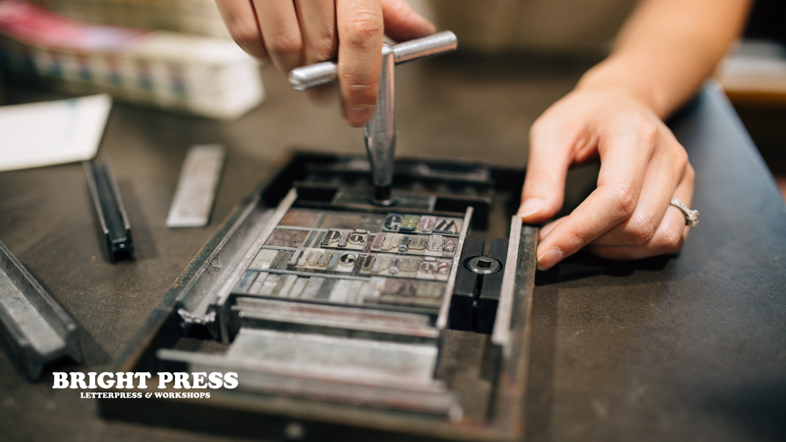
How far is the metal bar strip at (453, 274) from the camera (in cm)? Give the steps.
Edges: (471, 206), (439, 329)
Physical size: about 5.1 cm
Apparent size = sqrt((471 - 439)^2 + (329 - 206)^2) = 127 px
Focal length: about 1120 px
Depth = focal length * physical size / apparent size = 1120 * 5.1 / 127 = 45.0 cm
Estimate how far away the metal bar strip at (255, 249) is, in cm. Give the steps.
Edges: (296, 188), (217, 304)
Physical size: about 5.9 cm
Apparent size = sqrt((296 - 217)^2 + (304 - 188)^2) = 140 px
Depth = focal length * physical size / apparent size = 1120 * 5.9 / 140 = 47.2 cm
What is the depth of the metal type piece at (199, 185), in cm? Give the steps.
Edges: (209, 144), (185, 227)
Physical size: about 4.3 cm
Apparent size = sqrt((209 - 185)^2 + (227 - 144)^2) = 86 px
Depth = focal length * physical size / apparent size = 1120 * 4.3 / 86 = 56.0 cm
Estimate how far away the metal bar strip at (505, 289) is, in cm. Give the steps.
Edges: (521, 218), (499, 345)
Physical size: about 5.1 cm
Apparent size = sqrt((521 - 499)^2 + (345 - 218)^2) = 129 px
Depth = focal length * physical size / apparent size = 1120 * 5.1 / 129 = 44.3 cm
